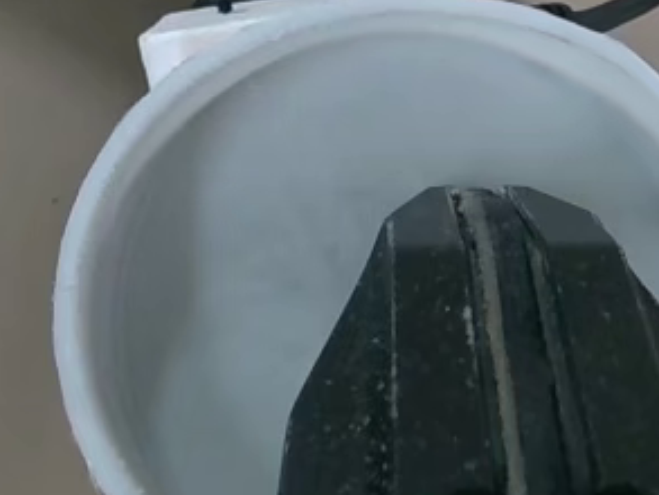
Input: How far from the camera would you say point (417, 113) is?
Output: 10.0 cm
